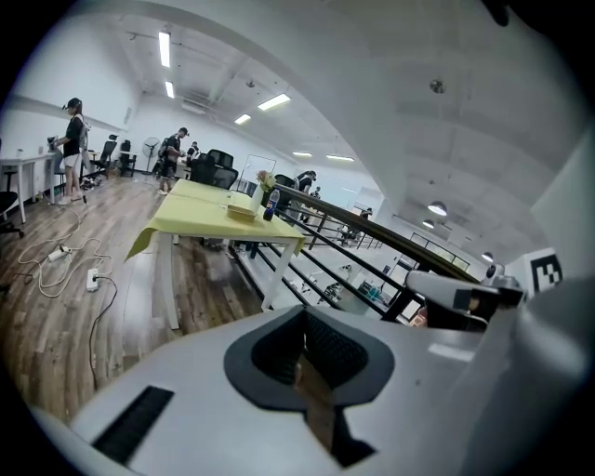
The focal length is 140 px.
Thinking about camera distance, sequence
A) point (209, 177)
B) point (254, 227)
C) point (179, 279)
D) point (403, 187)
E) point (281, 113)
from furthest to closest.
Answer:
point (403, 187)
point (281, 113)
point (209, 177)
point (179, 279)
point (254, 227)

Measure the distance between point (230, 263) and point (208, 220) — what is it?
113.7 cm

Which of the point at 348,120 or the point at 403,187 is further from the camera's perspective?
the point at 403,187

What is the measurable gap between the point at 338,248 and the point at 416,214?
5964 mm

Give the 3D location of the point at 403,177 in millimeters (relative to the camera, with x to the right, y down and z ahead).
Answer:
(3034, -1741, 3339)

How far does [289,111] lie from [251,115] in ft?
5.006

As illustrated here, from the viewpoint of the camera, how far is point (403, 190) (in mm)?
4087

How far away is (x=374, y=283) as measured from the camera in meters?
6.193

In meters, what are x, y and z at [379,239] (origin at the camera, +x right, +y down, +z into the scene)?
(0.441, 0.013, 0.708)

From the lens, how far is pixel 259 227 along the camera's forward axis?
0.755 meters

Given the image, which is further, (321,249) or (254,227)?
(321,249)

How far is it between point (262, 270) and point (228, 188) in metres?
1.102

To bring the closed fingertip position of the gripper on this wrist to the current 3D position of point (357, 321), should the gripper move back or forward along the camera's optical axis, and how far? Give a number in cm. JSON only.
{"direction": "back", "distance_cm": 3.2}

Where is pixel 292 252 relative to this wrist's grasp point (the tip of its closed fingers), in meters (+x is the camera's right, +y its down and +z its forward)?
(-0.056, 0.055, 0.871)

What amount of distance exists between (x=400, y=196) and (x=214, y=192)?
18.846 feet

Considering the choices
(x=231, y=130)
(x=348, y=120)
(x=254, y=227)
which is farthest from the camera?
(x=231, y=130)

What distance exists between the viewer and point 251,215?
0.758 m

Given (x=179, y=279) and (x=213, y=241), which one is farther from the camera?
(x=213, y=241)

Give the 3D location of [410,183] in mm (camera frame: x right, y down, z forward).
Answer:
(3492, -1681, 3580)

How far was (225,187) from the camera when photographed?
5.164 feet

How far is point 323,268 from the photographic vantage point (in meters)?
0.958

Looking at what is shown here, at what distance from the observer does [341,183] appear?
5.127 metres

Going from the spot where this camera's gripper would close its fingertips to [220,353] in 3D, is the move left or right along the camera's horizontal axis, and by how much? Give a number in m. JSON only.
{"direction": "left", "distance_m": 0.043}

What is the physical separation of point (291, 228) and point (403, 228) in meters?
6.869

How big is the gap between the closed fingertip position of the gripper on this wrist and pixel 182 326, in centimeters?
111.2

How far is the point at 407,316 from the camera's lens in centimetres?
432.7

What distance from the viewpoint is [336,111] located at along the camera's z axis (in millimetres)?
1471
